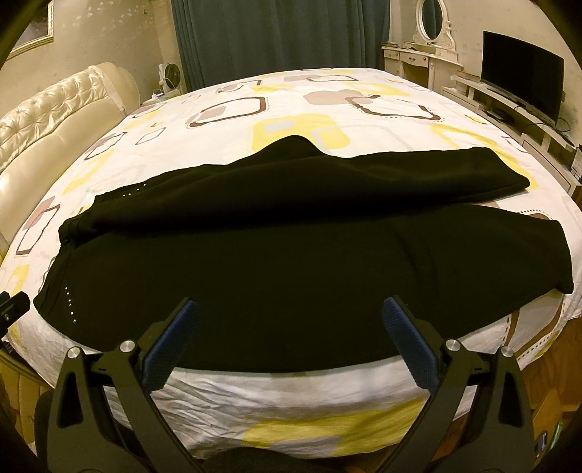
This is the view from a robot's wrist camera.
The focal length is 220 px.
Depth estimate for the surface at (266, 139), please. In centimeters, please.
39.3 centimeters
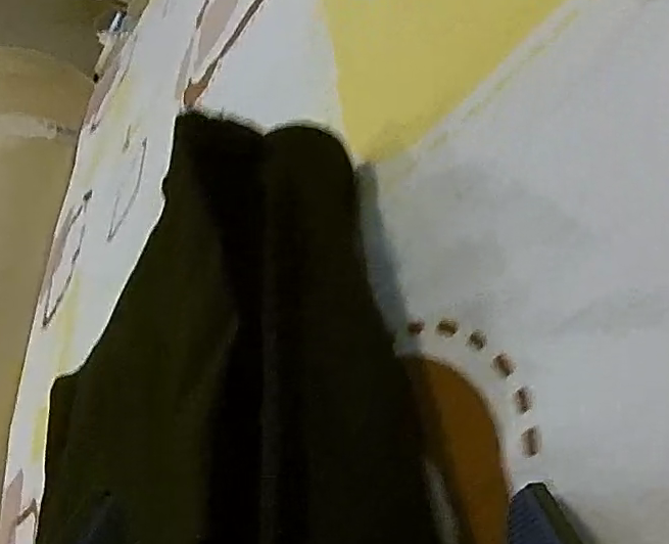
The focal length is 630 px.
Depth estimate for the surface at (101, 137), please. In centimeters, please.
114.9 centimeters
